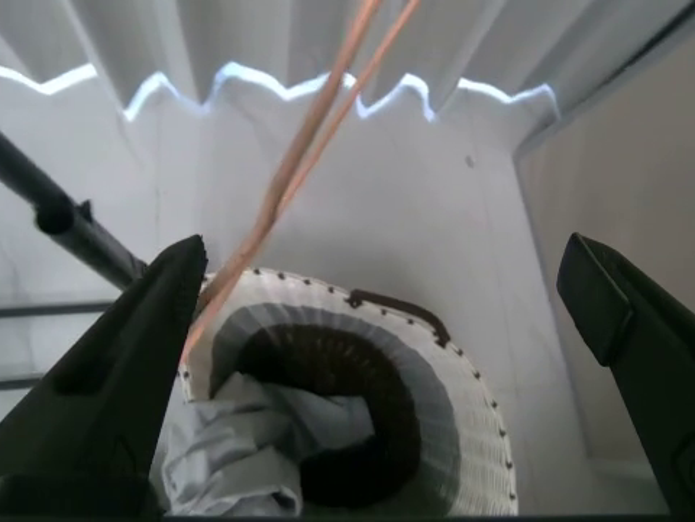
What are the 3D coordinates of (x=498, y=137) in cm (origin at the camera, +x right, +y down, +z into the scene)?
(42.0, -34.4, 129.5)

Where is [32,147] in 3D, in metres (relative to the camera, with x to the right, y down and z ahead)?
(-0.714, -0.258, 1.054)

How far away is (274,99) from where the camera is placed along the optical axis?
1190mm

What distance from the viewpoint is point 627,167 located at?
97.1 centimetres

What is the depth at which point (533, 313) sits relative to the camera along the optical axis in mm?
1170

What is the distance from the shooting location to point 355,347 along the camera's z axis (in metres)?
0.943

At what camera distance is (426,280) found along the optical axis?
3.747ft

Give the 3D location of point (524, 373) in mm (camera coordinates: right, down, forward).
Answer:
(426, 269, 1122)

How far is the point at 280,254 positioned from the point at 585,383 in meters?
0.776

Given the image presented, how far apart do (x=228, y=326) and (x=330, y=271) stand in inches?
15.11

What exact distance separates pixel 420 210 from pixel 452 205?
0.090m

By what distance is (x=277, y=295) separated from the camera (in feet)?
2.320

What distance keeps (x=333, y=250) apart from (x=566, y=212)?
1.878ft

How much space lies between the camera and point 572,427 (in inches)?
43.51

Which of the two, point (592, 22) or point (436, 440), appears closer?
point (436, 440)

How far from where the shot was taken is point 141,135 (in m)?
1.107

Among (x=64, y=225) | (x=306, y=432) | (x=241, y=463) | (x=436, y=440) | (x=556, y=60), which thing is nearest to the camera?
(x=64, y=225)

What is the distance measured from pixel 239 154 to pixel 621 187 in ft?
2.840

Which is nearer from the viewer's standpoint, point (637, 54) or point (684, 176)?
point (684, 176)

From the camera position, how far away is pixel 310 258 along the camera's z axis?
3.620ft

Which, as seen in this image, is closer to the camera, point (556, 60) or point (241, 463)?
point (241, 463)

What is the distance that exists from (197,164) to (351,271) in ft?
1.460

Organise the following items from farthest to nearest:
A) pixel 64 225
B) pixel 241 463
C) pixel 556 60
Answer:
pixel 556 60 → pixel 241 463 → pixel 64 225
